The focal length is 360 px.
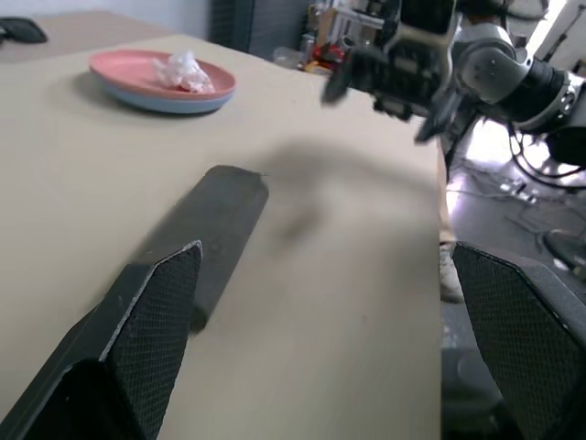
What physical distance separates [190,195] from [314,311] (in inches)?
5.32

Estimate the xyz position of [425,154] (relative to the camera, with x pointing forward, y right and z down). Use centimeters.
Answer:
(55.8, 20.5, -10.4)

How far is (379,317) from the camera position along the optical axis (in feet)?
0.882

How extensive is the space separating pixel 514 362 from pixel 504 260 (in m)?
0.022

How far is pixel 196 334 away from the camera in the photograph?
220 mm

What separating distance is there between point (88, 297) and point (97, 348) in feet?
0.633

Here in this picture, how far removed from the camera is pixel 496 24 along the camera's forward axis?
337 mm

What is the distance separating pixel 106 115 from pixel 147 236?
0.732ft

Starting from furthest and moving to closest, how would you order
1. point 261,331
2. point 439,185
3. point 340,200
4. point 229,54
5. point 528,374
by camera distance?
1. point 229,54
2. point 439,185
3. point 340,200
4. point 261,331
5. point 528,374

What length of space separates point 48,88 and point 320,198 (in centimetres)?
36.7

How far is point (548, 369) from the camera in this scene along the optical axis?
0.063m

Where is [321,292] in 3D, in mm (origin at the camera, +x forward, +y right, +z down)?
(275, 22, 54)

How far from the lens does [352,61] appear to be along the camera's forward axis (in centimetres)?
30.7

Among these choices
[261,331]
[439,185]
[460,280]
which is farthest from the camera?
[439,185]

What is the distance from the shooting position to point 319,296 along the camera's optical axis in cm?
27.1

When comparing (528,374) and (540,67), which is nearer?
(528,374)

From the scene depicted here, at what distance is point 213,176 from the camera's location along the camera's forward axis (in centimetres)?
31.3

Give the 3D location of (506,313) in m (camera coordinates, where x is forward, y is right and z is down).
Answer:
(0.076, 0.046, 0.019)

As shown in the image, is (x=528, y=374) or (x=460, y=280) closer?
(x=528, y=374)

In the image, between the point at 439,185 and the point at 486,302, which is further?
the point at 439,185

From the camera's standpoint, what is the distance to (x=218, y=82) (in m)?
0.551

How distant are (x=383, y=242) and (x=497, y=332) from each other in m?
0.271

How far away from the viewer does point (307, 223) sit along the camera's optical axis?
34.2 centimetres
